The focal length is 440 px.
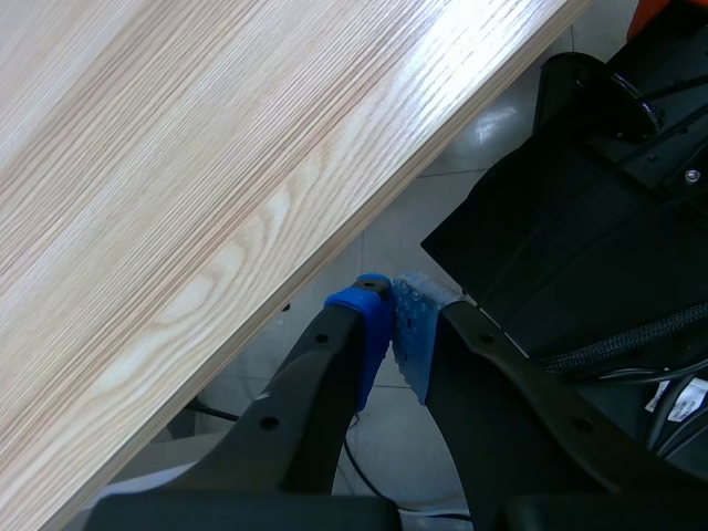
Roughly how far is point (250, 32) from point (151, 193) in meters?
0.097

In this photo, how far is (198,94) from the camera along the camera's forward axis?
22.5 cm

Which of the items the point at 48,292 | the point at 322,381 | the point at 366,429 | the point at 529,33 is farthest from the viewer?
the point at 366,429

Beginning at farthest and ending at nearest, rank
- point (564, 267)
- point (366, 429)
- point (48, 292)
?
1. point (366, 429)
2. point (564, 267)
3. point (48, 292)

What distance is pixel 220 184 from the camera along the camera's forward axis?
0.207 m

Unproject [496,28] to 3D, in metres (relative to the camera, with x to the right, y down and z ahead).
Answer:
(0.055, -0.098, 0.171)

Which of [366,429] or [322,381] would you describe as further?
[366,429]

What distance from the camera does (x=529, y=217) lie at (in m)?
0.371

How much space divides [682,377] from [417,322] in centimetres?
28.4

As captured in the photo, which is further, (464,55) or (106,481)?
(106,481)

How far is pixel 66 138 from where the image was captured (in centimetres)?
25.9

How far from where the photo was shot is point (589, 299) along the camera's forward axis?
13.41 inches

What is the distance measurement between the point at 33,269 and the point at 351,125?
202 millimetres

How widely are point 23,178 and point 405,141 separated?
24.4 cm

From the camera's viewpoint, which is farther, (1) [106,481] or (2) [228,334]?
(1) [106,481]

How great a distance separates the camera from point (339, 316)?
0.097m

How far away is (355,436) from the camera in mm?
911

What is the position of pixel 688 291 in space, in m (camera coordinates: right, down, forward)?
(0.244, 0.012, 0.316)

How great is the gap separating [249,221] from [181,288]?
46 mm

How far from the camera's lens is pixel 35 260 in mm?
248

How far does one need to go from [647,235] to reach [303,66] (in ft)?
0.950

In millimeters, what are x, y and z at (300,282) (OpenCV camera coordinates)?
(-25, 3, 190)

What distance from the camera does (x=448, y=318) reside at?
9.2cm
